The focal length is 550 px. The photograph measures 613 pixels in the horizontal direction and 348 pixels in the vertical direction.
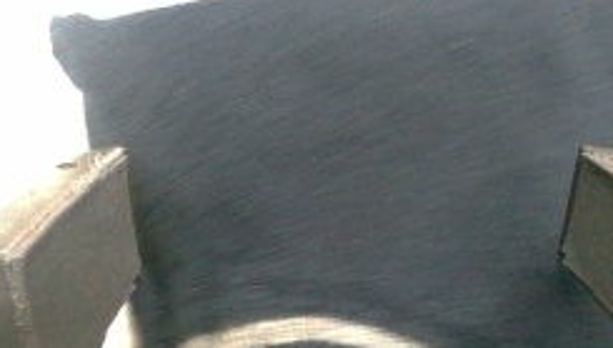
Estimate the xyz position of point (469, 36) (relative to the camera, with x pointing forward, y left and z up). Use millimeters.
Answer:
(144, -43, 36)

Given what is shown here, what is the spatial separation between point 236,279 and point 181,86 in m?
0.044

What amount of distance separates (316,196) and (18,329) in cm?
6.2

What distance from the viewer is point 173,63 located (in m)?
0.130

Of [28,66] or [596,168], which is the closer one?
[596,168]

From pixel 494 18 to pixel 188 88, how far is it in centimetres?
8.4

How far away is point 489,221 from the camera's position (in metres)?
0.114

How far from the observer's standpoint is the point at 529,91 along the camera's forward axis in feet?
0.457

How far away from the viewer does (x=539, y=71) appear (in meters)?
0.142

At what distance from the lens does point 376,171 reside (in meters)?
0.117

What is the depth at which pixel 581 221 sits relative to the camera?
0.096 meters

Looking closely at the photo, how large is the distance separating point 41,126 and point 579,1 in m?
0.143

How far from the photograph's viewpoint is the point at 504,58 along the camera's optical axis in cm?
14.2

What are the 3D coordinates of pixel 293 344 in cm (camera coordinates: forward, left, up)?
(10.2, 0.2, -3.3)

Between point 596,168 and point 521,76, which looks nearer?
point 596,168

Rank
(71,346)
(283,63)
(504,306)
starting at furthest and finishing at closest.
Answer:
(283,63), (504,306), (71,346)

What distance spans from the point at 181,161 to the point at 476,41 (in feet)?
0.273

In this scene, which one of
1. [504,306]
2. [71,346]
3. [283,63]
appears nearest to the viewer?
[71,346]

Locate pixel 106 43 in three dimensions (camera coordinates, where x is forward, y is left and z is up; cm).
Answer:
(13.5, 4.8, 3.1)

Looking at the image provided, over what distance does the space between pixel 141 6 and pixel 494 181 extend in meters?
0.096

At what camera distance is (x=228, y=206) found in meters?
0.111

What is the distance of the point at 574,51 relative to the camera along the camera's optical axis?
0.475ft
